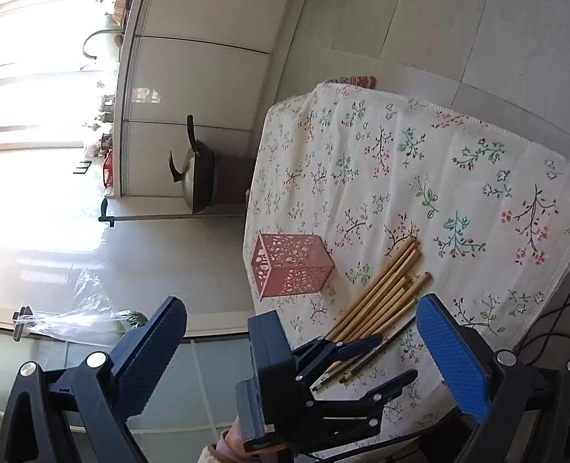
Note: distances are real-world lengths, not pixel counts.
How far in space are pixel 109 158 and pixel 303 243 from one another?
1408 millimetres

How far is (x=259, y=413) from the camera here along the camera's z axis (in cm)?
22.0

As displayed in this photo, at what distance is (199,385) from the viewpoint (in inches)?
23.89

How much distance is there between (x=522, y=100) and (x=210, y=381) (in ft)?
2.945

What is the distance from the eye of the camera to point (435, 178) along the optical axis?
0.819 ft

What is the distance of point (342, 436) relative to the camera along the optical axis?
0.650 ft

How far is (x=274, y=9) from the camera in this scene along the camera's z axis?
1.017 m

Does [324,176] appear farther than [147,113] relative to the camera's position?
No

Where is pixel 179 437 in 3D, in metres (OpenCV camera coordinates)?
(-0.239, 0.457, 0.476)

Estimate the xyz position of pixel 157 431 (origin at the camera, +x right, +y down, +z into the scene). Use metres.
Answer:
(-0.290, 0.447, 0.472)

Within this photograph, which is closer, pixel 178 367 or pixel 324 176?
pixel 324 176

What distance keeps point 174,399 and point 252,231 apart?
0.478 meters

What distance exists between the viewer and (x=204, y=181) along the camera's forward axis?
113.9cm

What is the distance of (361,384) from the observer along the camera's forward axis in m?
0.352

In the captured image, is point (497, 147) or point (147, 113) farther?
point (147, 113)

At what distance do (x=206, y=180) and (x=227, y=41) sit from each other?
0.648 meters

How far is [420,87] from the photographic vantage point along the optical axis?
1.782 feet

